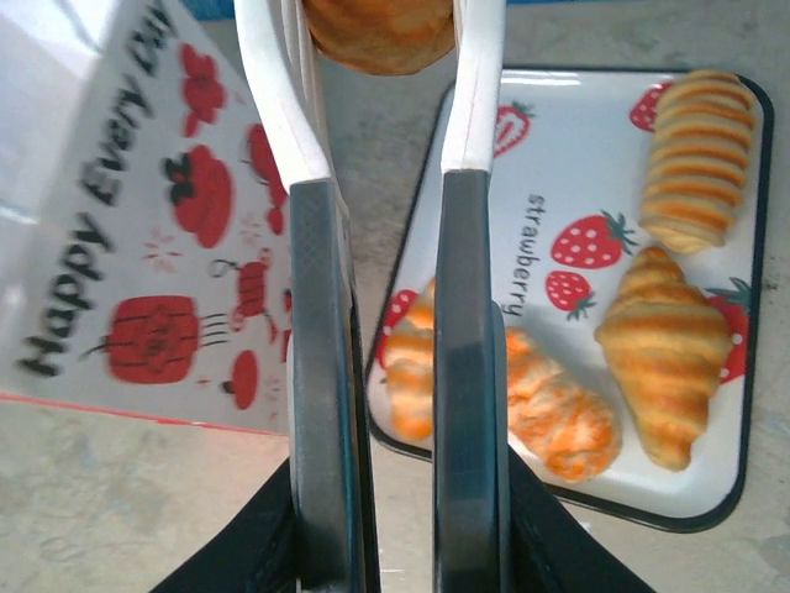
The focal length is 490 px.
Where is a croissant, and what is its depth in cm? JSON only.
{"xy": [664, 339], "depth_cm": 30.7}
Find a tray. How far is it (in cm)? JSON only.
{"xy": [572, 153], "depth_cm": 41.7}
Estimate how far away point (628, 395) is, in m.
0.328
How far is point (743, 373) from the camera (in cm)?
32.6
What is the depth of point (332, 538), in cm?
6.4
